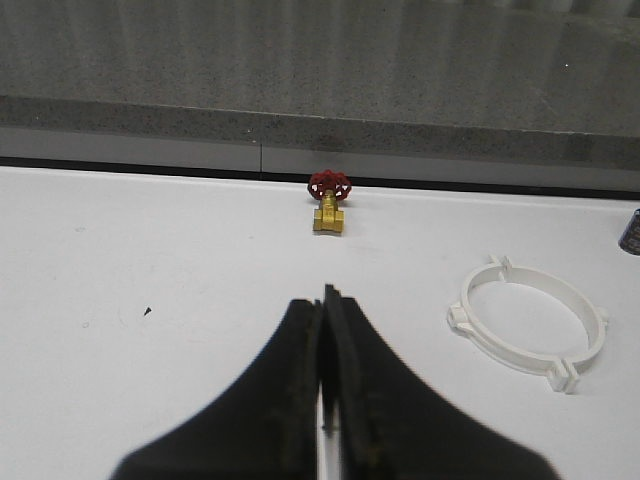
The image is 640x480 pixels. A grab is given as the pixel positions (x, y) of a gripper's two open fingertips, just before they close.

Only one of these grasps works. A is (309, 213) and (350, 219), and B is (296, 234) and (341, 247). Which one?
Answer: A

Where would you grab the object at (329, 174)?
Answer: [[310, 205], [346, 208]]

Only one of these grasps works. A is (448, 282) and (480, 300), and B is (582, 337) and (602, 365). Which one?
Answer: A

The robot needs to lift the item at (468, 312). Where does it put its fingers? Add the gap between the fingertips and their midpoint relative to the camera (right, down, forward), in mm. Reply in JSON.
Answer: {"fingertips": [[574, 342], [610, 360]], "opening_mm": 31, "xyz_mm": [244, 120, 446]}

